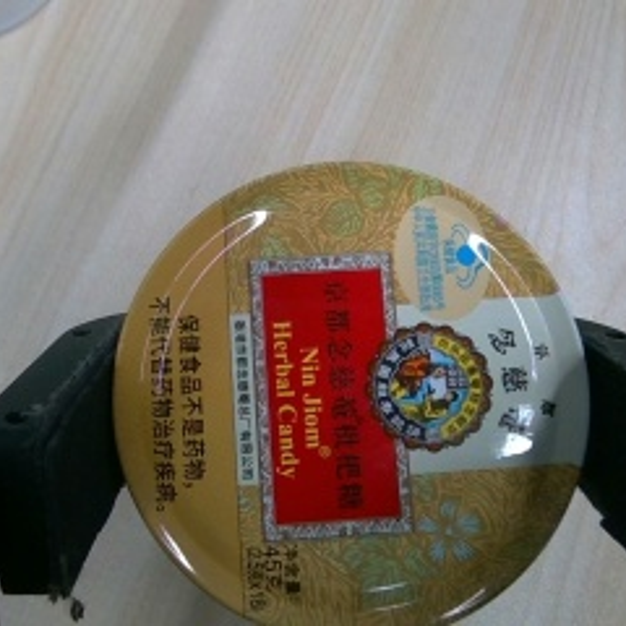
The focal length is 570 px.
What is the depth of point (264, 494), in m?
0.074
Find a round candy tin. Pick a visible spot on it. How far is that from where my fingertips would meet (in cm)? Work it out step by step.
Where the fingertips would meet: at (338, 350), depth ≈ 11.4 cm
Round candy tin: at (353, 392), depth ≈ 7.4 cm
Ahead = object depth − fingertip depth = 7.4 − 11.4 = -4.0 cm
Right of the fingertips ≈ -0.1 cm
Down from the fingertips ≈ 0.3 cm
Distance = √(ahead² + right² + down²) = √((-4.0)² + (-0.1)² + 0.3²) = 4.0 cm
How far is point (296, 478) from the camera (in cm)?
7.4
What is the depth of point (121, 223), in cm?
14.4
